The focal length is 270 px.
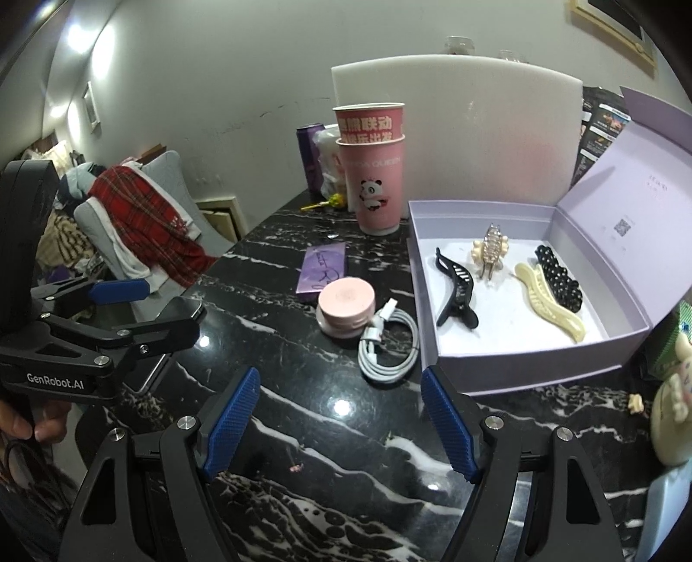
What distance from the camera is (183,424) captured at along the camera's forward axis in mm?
68

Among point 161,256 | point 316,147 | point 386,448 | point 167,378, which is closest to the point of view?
point 386,448

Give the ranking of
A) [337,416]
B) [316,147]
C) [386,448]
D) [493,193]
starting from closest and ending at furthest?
[386,448], [337,416], [493,193], [316,147]

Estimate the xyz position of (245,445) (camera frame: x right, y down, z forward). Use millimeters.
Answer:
(-75, 118, 177)

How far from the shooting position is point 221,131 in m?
0.71

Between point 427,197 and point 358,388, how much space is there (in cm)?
28.0

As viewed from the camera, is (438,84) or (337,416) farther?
(438,84)

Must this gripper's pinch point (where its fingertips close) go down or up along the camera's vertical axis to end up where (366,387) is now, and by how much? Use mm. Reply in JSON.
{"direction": "down", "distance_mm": 37}

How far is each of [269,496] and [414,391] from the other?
0.14 meters

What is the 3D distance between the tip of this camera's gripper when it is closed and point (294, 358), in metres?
0.12

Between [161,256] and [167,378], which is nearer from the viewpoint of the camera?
[167,378]

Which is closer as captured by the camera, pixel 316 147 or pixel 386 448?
pixel 386 448

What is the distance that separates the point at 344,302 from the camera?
231 mm

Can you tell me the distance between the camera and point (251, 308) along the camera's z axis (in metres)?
0.29

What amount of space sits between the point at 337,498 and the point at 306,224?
0.38 meters

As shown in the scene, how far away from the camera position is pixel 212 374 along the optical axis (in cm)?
23.1

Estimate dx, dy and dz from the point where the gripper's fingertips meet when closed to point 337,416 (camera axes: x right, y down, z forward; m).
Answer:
(-0.004, 0.056, 0.059)

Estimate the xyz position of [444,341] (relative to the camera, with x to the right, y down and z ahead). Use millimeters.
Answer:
(91, 41, 219)

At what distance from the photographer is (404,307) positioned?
0.26 metres

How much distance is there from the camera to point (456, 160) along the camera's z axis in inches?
11.60

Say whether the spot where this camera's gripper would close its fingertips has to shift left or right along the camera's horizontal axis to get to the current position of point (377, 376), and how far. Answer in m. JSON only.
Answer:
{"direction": "right", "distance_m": 0.027}

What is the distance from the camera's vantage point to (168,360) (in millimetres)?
250

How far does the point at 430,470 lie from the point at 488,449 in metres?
0.11

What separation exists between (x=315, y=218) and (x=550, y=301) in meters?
0.37

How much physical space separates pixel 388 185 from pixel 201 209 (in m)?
1.00

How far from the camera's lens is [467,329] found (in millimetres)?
224

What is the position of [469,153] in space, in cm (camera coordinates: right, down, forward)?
(16.6, -18.3, 28.0)
